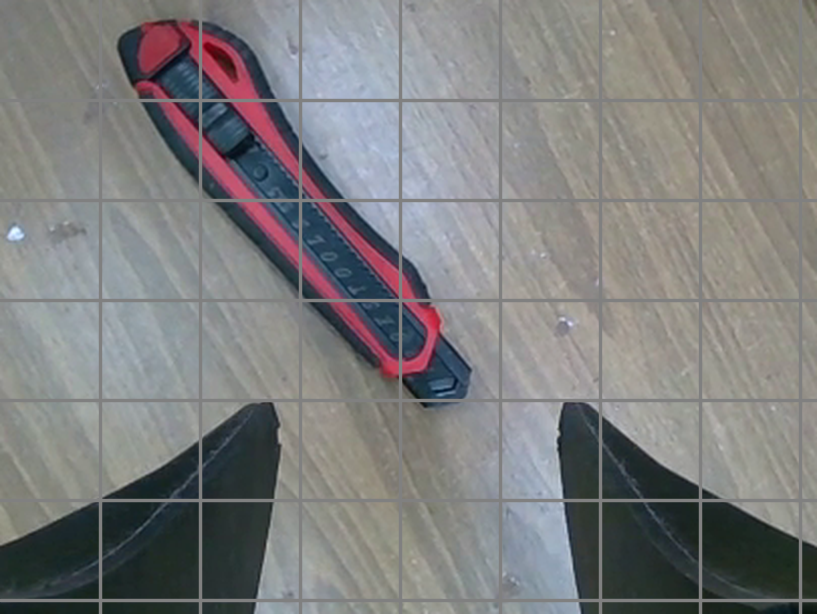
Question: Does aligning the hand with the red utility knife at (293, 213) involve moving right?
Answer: No.

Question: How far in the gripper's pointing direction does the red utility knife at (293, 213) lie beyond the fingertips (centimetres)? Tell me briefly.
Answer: Roughly 11 cm ahead of the tips.

